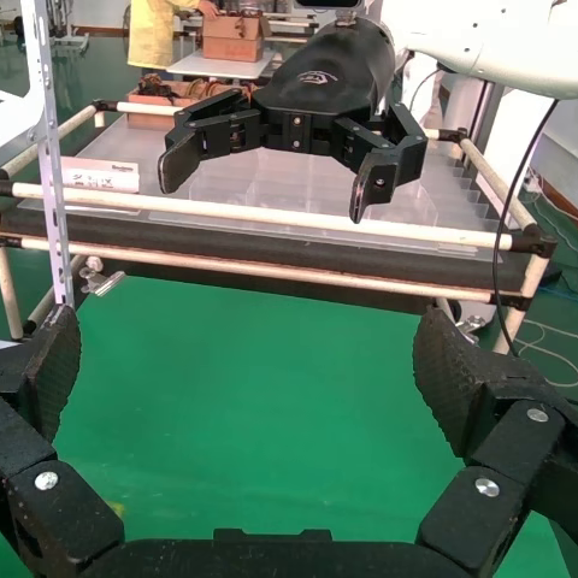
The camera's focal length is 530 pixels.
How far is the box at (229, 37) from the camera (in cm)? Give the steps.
True size ≈ 38.3 cm
Edge pixels: (204, 35), (263, 40)
Apparent size = √((263 - 204)² + (40 - 35)²) = 59 px
Depth = focal length · true size / apparent size = 530 · 38.3 / 59 = 344.1 cm
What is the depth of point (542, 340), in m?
2.08
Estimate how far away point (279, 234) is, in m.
1.03
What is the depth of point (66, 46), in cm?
520.6
